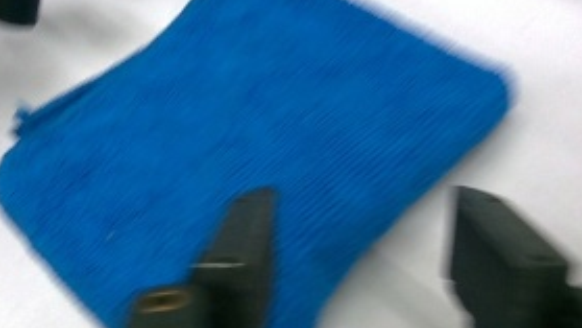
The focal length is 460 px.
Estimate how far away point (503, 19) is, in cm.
19.1
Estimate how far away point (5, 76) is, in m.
0.238
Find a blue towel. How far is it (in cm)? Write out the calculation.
Pixel: (284, 92)
Edges: (93, 311), (360, 7)
Apparent size = √((360 − 93)² + (311 − 7)²) = 405 px
Real size ≈ 15.7 cm
Distance = focal length × real size / apparent size = 460 × 15.7 / 405 = 17.8 cm
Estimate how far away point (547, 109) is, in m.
0.163
